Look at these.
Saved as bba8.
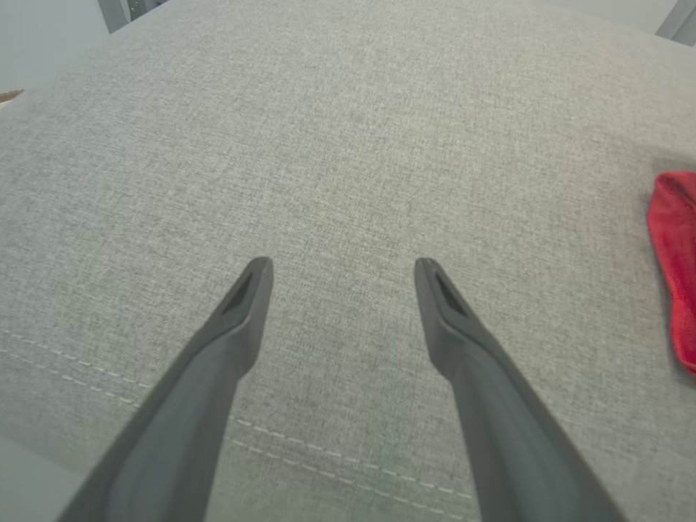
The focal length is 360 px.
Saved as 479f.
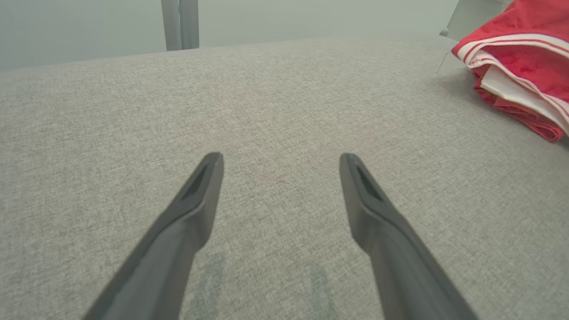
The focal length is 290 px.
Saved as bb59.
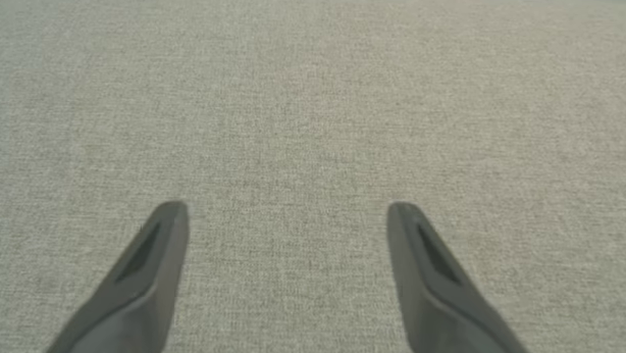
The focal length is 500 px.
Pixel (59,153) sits 22.1 cm from the camera.
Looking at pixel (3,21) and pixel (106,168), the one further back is pixel (3,21).
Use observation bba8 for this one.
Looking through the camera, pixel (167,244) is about 13.9 cm away.
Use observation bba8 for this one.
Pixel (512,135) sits 19.0 cm from the camera.
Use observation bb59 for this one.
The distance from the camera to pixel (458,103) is 27.3 cm.
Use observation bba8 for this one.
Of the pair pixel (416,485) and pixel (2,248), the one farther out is pixel (2,248).
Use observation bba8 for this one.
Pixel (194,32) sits 22.8 cm from the camera.
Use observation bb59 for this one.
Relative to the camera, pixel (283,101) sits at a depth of 26.3 cm.
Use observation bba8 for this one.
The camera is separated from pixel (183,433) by 6.1 cm.
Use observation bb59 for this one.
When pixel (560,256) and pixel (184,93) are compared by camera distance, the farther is pixel (184,93).
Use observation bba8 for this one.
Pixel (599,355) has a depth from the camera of 13.7 cm.
